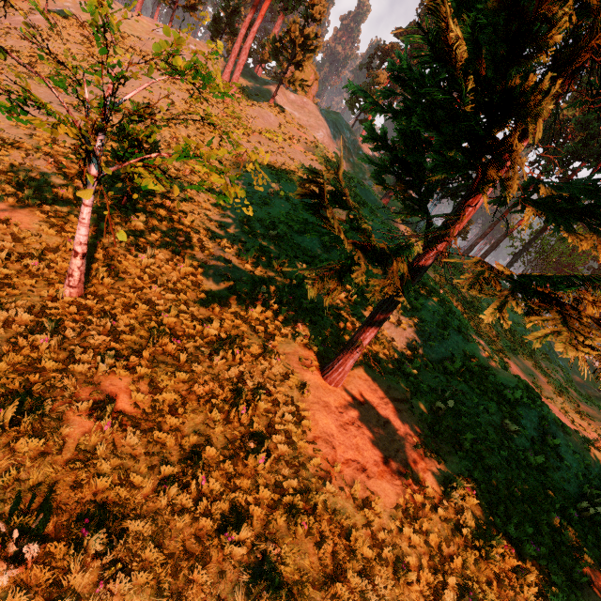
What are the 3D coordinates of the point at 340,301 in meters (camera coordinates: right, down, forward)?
(1.55, 0.05, 11.68)

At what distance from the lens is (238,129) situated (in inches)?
833

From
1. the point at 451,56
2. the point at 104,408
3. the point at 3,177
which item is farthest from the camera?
the point at 3,177

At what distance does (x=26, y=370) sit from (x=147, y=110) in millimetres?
8518

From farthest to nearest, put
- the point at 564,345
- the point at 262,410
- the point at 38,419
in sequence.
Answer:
the point at 262,410
the point at 38,419
the point at 564,345

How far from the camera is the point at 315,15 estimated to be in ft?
81.2

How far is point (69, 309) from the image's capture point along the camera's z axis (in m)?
7.22

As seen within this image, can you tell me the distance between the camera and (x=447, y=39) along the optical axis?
149 inches

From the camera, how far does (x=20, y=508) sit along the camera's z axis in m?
4.09

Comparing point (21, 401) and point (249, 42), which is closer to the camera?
point (21, 401)

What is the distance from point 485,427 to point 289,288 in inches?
314

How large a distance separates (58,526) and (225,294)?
22.6 feet

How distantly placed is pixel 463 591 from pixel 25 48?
110 ft

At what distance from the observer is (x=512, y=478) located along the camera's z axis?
8133mm

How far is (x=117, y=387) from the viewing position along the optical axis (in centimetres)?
593

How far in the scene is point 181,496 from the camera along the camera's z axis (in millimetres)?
4805

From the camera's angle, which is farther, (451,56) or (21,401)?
(21,401)

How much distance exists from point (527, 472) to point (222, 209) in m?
15.2

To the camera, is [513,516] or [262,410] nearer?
[262,410]

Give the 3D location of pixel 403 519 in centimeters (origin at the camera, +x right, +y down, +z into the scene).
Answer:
(209, 446, 611)

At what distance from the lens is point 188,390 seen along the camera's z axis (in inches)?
253

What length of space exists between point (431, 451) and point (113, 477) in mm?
7402

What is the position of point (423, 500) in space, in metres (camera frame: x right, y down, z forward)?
(2.72, 4.44, 6.68)
